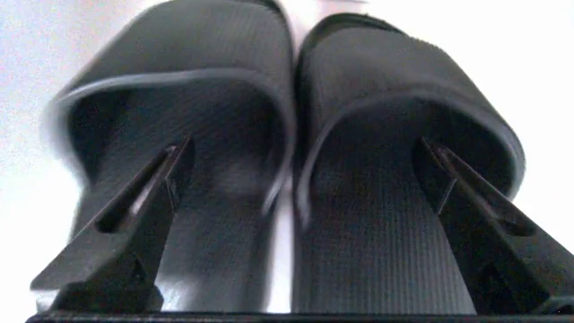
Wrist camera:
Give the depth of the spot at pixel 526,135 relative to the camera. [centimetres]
Maybe 18.5cm.
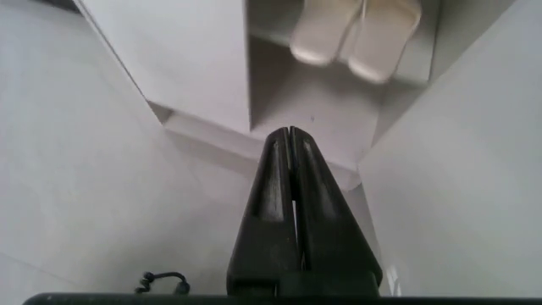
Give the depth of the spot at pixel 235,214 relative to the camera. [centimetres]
Maybe 65.8cm.
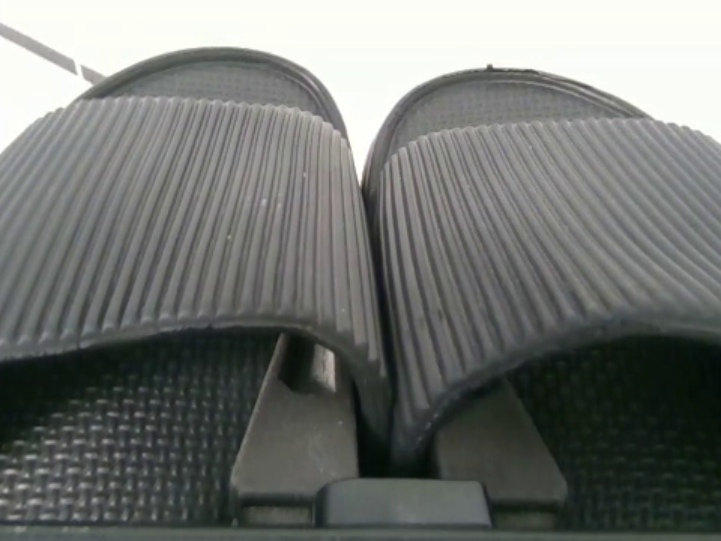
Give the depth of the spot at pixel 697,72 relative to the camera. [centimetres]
Maybe 27.9cm.
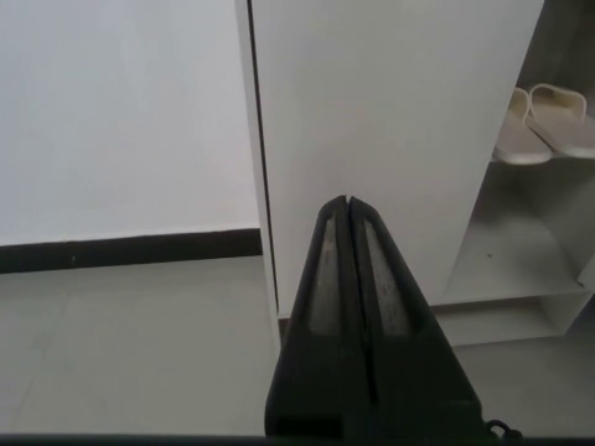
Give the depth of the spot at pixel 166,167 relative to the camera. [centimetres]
Maybe 66.4cm.
